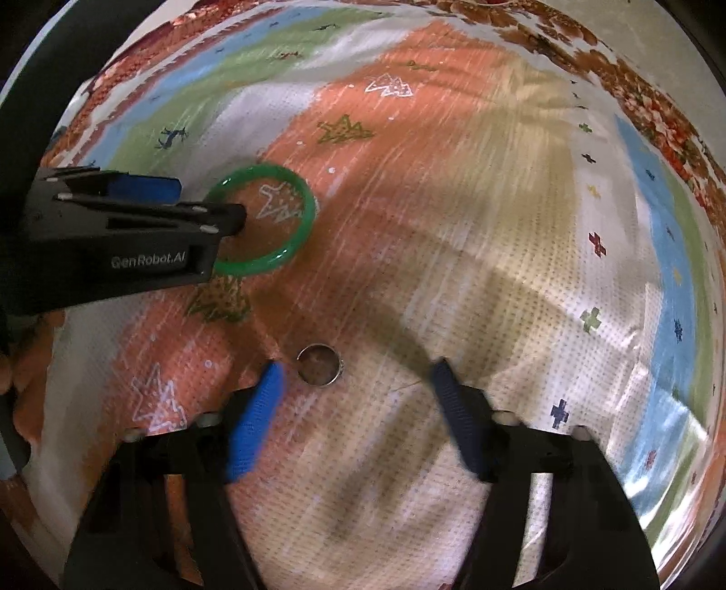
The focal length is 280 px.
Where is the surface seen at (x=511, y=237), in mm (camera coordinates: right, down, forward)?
(83, -34, 137)

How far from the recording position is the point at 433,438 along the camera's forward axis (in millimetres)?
109

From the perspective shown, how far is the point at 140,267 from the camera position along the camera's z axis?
0.203ft

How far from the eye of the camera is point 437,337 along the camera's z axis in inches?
4.85

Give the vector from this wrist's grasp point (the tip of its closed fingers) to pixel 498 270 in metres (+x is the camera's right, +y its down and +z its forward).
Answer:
(0.069, -0.051, 0.002)

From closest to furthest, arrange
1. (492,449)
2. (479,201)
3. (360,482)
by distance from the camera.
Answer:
(492,449) → (360,482) → (479,201)

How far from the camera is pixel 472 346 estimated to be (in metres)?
0.12

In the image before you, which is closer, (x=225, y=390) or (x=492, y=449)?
(x=492, y=449)

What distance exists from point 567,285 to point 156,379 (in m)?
0.23

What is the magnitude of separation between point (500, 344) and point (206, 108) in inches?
11.16

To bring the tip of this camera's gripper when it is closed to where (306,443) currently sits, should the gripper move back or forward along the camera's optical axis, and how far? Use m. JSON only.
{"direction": "back", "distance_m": 0.020}

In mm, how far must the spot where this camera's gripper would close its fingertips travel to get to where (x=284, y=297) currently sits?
53

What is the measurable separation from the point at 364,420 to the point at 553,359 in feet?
0.33

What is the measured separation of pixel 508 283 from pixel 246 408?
0.13m

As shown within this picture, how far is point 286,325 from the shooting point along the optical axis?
0.13 meters

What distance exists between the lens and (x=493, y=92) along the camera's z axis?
19.2 cm

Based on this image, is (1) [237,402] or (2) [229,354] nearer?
(1) [237,402]

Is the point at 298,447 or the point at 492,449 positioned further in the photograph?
the point at 298,447

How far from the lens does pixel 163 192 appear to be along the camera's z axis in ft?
0.45

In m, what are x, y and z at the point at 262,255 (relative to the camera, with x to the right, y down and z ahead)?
(-0.052, -0.022, 0.138)

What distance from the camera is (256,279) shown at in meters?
0.13

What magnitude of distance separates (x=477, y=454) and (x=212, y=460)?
0.255ft

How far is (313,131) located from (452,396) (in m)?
0.18

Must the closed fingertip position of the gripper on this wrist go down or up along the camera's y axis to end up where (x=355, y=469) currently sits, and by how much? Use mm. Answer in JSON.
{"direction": "down", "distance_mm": 38}

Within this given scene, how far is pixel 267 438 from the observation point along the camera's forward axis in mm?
108

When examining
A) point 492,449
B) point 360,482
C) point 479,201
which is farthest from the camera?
point 479,201

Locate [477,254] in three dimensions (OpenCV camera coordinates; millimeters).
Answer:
(59, -22, 134)
